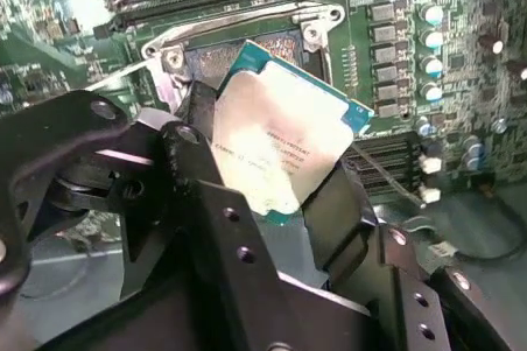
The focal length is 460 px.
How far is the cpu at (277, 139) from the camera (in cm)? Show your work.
Physical size ~ 4.3 cm
Edge pixels: (215, 102), (329, 171)
Apparent size = sqrt((329 - 215)**2 + (171 - 102)**2) = 133 px
Distance = focal length * physical size / apparent size = 460 * 4.3 / 133 = 14.9 cm
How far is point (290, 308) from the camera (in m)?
0.072
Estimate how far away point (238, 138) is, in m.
0.143
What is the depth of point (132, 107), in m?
0.257
